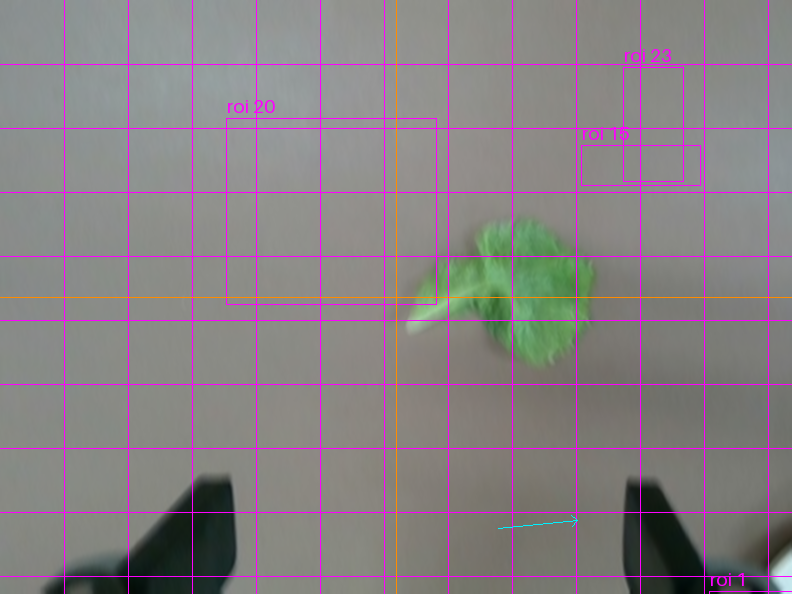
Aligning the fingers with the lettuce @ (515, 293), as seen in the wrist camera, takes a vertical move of 0.2 centimetres up.
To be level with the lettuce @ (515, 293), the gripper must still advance 43.7 centimetres.
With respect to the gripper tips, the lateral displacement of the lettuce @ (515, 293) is 5.0 centimetres to the right.
